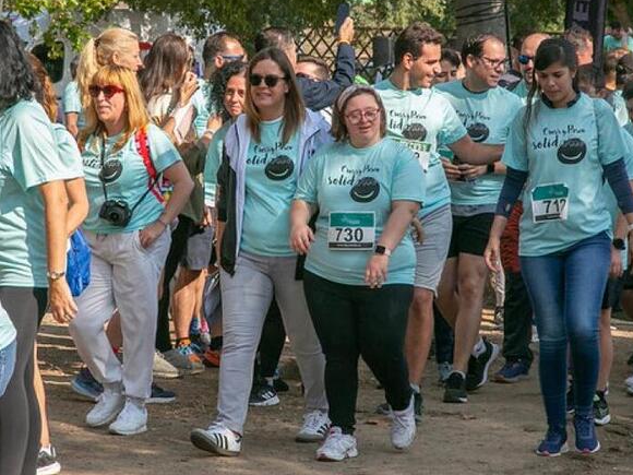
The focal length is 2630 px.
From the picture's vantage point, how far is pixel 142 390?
42.4ft

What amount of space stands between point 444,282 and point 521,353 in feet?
3.06

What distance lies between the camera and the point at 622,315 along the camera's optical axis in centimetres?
2082

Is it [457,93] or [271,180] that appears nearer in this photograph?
[271,180]

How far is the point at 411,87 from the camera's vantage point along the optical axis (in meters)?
14.0

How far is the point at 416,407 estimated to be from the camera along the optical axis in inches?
535

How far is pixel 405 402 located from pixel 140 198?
5.39ft

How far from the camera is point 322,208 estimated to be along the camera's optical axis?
12.0 meters

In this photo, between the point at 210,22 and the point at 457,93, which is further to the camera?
the point at 210,22

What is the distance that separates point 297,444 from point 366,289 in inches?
47.6

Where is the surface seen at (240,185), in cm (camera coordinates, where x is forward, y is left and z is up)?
(1243, 36, 25)

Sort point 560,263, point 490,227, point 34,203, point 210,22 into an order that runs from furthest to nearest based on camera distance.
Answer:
point 210,22 > point 490,227 > point 560,263 > point 34,203

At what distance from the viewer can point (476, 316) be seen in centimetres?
1467

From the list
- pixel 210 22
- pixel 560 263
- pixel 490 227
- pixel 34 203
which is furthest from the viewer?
pixel 210 22

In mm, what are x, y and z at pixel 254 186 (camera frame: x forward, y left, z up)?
(12443, 291, 242)

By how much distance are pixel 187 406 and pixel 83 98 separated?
226 centimetres

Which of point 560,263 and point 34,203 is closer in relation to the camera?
point 34,203

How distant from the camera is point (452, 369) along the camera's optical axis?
14.8 m

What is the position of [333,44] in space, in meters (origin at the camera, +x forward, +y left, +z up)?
(41.45, -0.27, 3.04)

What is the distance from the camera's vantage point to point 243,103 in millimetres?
13041

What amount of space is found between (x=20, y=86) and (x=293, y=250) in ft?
8.61

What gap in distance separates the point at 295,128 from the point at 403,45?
166 centimetres

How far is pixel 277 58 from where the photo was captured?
40.8 ft
